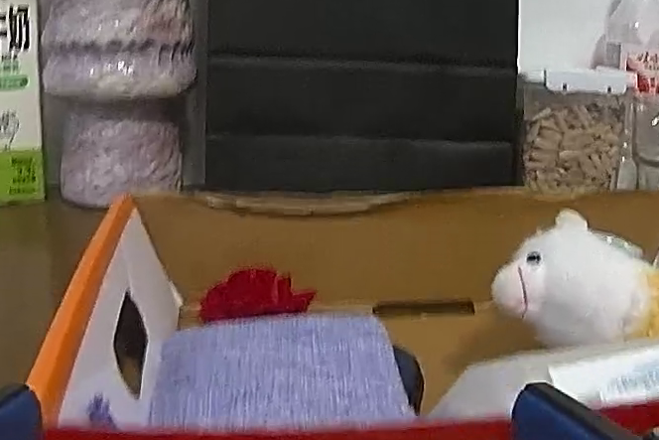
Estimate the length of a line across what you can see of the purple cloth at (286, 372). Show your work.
Actual span ≈ 9.5 cm
Opposite edges: (155, 380), (396, 366)
Span in pixels = √((396 − 155)² + (380 − 366)²) = 241 px
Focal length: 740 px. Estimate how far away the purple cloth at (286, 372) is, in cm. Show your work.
Depth = focal length × actual span / span in pixels = 740 × 9.5 / 241 = 29.2 cm
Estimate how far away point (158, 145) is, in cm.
62.7
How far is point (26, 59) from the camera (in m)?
0.614
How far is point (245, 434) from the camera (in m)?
0.169
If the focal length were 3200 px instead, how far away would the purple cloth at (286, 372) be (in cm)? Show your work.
Depth = focal length × actual span / span in pixels = 3200 × 9.5 / 241 = 126.1 cm
